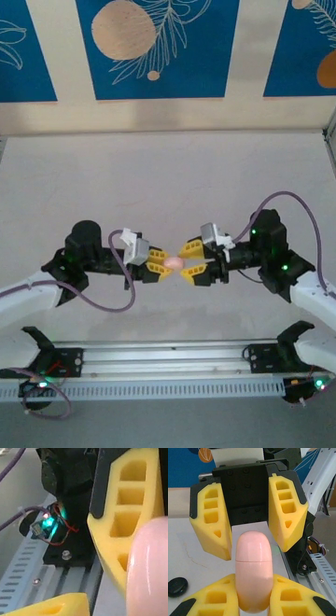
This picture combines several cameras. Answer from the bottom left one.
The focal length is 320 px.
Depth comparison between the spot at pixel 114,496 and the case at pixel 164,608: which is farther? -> the spot at pixel 114,496
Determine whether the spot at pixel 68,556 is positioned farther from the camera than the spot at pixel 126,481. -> yes
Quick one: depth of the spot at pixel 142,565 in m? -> 0.081 m
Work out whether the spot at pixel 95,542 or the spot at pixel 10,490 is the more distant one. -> the spot at pixel 10,490
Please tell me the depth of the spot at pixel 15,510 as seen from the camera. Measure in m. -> 0.588 m
